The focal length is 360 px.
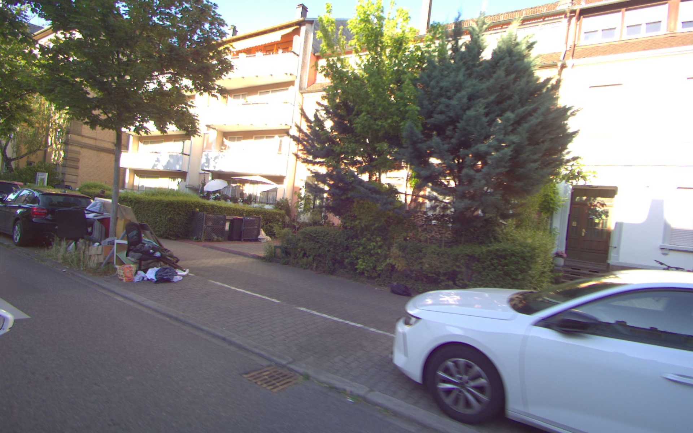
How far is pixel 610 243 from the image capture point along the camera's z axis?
13240mm

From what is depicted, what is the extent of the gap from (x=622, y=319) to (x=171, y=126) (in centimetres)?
978

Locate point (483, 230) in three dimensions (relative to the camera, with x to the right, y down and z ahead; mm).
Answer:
(3051, 90, 8000)

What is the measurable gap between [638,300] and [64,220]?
30.9 ft

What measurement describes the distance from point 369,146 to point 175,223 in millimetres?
9002

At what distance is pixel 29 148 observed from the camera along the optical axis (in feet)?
91.0

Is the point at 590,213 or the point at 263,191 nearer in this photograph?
the point at 590,213

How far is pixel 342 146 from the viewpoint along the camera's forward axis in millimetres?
9147

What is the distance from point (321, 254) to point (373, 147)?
10.5 feet

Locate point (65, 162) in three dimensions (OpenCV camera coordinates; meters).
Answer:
(-23.90, -5.18, 30.10)

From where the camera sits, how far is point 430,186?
751cm

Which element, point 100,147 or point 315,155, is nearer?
point 315,155

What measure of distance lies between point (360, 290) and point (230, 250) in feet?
19.4

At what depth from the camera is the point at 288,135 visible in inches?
385

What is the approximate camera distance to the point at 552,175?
7.73 meters

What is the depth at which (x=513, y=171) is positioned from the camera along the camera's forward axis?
7.31 metres

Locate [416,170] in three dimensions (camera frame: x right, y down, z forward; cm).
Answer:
(142, -112, 740)

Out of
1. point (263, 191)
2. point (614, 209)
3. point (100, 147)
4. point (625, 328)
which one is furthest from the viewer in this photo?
point (100, 147)

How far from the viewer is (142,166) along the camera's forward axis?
26487mm

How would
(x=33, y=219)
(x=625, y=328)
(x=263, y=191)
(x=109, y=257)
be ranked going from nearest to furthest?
(x=625, y=328) → (x=109, y=257) → (x=33, y=219) → (x=263, y=191)

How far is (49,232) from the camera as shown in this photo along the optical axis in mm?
8748

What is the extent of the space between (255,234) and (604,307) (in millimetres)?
15392

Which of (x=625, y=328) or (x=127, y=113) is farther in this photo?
(x=127, y=113)
